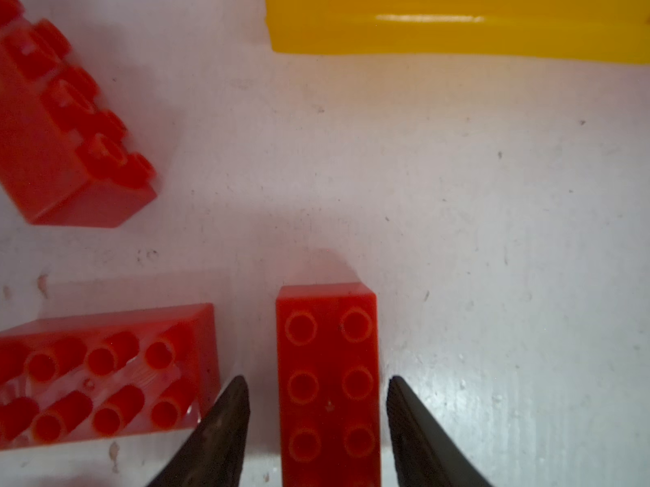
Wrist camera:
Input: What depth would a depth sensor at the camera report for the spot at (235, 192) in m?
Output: 0.100 metres
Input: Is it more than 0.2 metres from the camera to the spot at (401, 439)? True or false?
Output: False
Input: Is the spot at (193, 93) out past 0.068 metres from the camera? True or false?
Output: True
